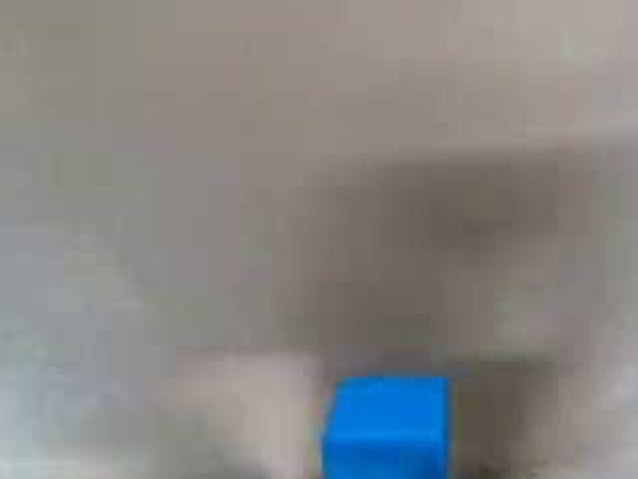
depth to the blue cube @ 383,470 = 5 inches
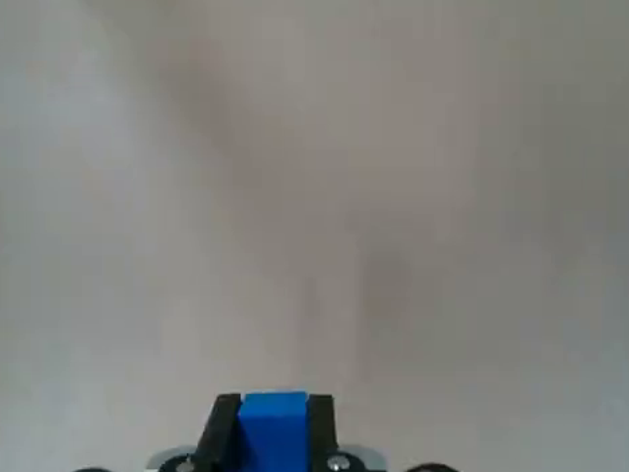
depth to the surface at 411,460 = 10 inches
